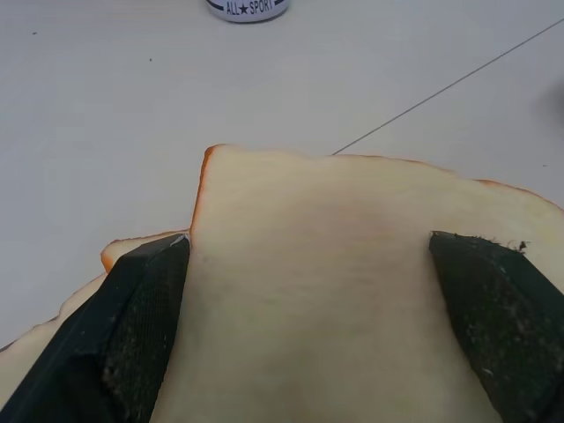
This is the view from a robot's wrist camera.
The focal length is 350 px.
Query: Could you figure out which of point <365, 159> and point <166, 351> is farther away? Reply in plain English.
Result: In terms of distance to the camera, between point <365, 159> and point <166, 351> the larger belongs to point <365, 159>.
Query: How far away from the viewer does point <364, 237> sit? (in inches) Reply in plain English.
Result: The distance between the lens and point <364, 237> is 4.1 in.
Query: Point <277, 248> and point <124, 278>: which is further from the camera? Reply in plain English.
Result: As for point <277, 248> and point <124, 278>, the farther away is point <277, 248>.
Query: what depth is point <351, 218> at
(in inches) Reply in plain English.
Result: In camera coordinates, point <351, 218> has a depth of 4.3 in.
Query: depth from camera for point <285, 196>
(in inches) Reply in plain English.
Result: The camera's distance to point <285, 196> comes out to 4.5 in.
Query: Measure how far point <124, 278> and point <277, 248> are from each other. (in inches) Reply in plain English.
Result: The actual distance between point <124, 278> and point <277, 248> is close to 1.8 in.
